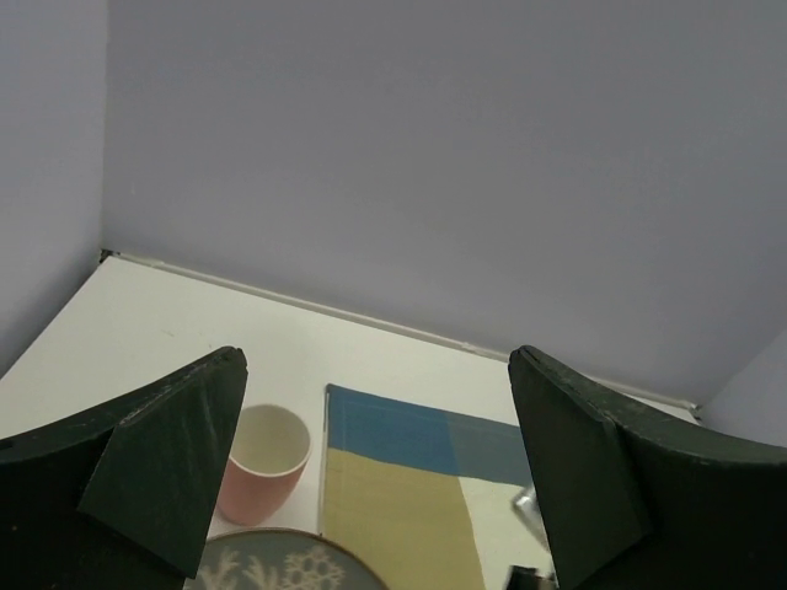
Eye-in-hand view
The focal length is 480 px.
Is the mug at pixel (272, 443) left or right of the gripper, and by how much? Roughly 0.118 m to the left for the mug at pixel (272, 443).
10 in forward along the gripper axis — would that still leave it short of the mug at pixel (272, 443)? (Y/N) N
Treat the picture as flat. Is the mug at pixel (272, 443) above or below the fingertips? In the picture, the mug at pixel (272, 443) is below the fingertips.
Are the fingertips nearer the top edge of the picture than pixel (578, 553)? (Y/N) Y.
